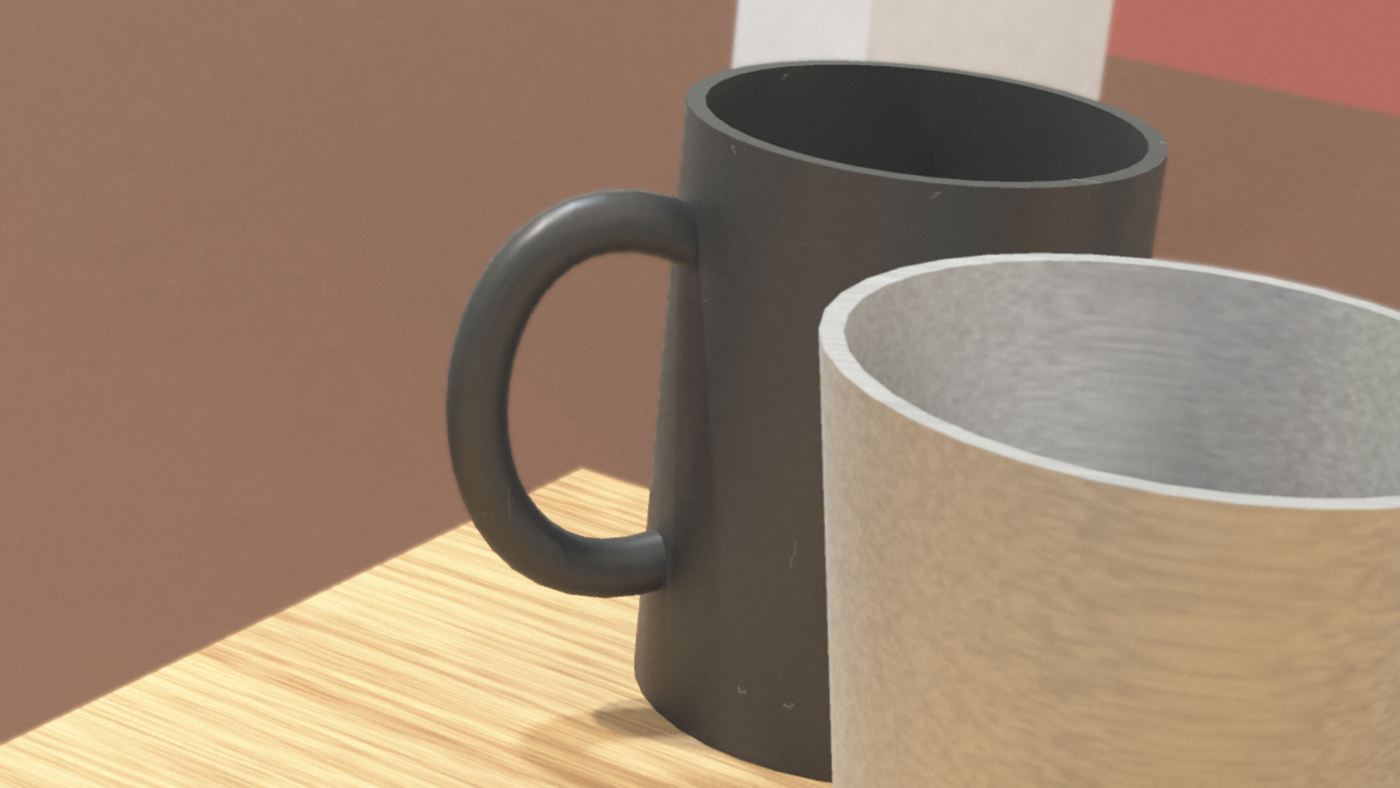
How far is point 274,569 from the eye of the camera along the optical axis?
2.66 meters

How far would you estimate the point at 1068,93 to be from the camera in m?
0.48

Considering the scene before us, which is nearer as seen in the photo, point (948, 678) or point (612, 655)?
point (948, 678)

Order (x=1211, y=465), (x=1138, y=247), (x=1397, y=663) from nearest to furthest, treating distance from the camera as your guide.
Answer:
(x=1397, y=663) < (x=1211, y=465) < (x=1138, y=247)

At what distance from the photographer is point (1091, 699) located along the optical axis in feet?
1.06

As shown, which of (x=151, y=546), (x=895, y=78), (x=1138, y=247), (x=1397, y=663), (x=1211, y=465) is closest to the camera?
(x=1397, y=663)

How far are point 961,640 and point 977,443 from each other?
2.5cm

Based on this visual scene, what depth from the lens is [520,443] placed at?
9.911 ft

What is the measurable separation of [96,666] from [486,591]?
6.526 feet

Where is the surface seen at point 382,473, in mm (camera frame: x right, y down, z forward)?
(-320, 80, 2906)

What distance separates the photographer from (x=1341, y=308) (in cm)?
38.2

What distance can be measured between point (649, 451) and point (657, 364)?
11.04 inches

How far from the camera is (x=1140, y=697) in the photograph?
32.0 centimetres

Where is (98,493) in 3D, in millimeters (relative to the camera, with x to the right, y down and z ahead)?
(-582, 96, 2789)

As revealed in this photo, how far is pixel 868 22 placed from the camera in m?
2.64

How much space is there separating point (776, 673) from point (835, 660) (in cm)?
9.7

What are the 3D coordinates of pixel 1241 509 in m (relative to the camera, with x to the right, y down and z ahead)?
(0.058, 0.012, 0.308)

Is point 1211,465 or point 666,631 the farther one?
point 666,631

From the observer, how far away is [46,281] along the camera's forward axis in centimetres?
337.5

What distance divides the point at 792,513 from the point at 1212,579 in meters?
0.14

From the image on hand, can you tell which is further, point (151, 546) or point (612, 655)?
point (151, 546)

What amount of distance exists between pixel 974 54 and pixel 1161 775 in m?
2.57

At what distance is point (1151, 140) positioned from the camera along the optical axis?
45.8cm
